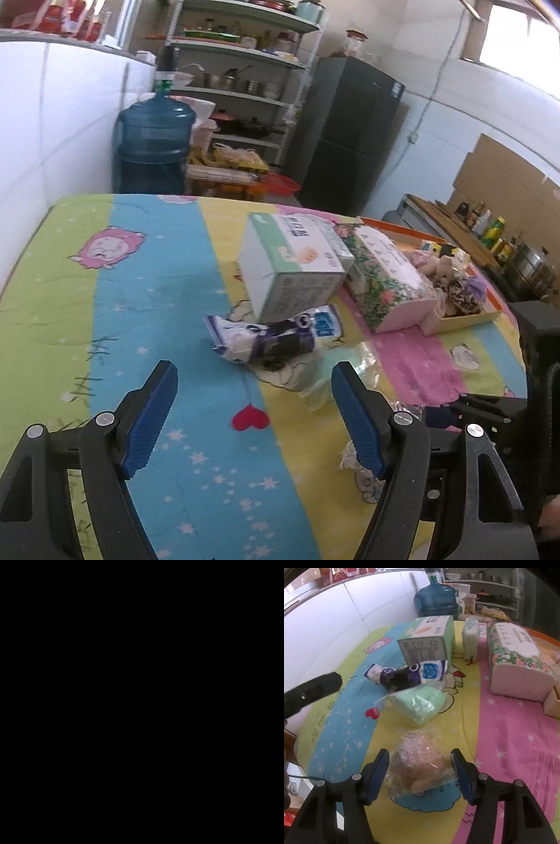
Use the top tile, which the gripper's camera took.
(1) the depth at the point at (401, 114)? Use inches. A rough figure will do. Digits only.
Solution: 71
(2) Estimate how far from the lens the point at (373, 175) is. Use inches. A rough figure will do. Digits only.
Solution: 84
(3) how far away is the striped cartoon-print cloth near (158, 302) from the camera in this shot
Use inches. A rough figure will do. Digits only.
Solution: 9
